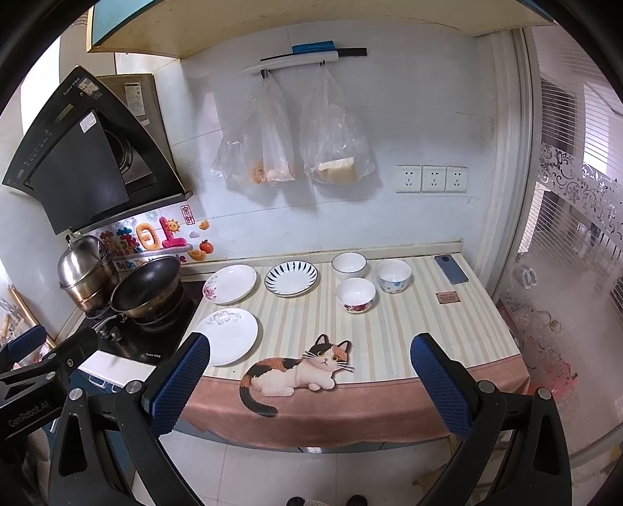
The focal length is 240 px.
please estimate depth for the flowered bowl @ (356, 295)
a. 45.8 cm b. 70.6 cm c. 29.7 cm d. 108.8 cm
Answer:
b
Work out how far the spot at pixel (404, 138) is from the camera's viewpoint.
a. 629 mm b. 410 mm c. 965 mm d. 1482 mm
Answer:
a
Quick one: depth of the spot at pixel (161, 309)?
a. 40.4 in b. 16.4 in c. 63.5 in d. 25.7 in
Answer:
d
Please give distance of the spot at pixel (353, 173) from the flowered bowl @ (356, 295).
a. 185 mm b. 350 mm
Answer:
b
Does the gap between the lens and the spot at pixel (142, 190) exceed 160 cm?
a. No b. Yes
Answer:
a
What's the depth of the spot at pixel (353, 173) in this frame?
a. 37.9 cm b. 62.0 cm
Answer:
b
